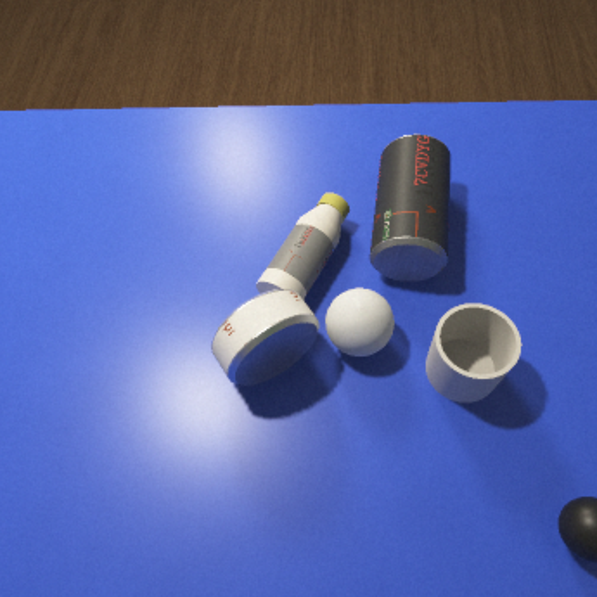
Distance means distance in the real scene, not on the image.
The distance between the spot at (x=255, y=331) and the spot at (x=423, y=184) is 20.1 centimeters.
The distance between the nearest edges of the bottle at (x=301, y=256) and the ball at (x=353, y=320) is 2.7 centimeters.
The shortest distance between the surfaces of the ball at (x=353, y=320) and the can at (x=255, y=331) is 0.7 centimeters.
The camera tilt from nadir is 29°.
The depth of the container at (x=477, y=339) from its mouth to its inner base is 5.6 centimeters.
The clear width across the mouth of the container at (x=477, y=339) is 5.5 centimeters.
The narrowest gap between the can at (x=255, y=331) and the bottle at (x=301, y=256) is 0.7 centimeters.
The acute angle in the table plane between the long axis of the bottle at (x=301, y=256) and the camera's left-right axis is 61°.
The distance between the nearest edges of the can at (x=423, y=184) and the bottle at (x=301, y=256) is 2.4 centimeters.
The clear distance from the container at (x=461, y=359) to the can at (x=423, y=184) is 5.1 centimeters.
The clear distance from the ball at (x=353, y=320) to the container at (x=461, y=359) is 3.2 centimeters.
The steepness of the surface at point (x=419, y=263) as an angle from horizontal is 90°.
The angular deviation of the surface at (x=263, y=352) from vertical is 1°.
